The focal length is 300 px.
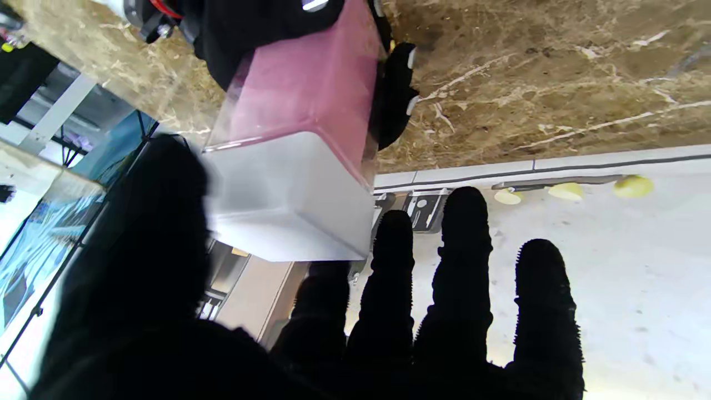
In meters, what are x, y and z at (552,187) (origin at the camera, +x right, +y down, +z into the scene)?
(0.305, -0.027, 0.478)

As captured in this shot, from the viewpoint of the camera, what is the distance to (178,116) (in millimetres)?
702

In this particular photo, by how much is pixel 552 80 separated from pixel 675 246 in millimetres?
241

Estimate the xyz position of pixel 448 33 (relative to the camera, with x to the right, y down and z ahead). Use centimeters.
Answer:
(10.2, -19.8, 34.8)

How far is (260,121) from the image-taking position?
12.8 centimetres

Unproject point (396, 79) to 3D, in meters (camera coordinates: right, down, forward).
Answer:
(0.023, -0.077, 0.187)

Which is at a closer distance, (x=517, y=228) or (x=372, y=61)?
(x=372, y=61)

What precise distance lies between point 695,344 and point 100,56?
3.188 feet

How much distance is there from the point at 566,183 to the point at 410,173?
28.1cm

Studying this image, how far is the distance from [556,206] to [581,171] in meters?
0.073

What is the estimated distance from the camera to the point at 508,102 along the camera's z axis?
41.8 cm

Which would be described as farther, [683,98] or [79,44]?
[79,44]

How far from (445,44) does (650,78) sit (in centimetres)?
23.6

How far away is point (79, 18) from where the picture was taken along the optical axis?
1.611 feet

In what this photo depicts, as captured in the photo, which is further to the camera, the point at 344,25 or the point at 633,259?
the point at 633,259

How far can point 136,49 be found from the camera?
1.730ft

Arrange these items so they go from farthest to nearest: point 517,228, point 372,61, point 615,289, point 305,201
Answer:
point 517,228, point 615,289, point 372,61, point 305,201

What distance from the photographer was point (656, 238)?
361 millimetres

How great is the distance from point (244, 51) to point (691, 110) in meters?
0.514

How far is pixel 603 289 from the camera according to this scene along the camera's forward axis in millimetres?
358

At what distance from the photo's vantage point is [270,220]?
112 mm

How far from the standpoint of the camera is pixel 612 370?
1.019 feet

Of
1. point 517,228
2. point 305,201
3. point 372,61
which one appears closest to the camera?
point 305,201
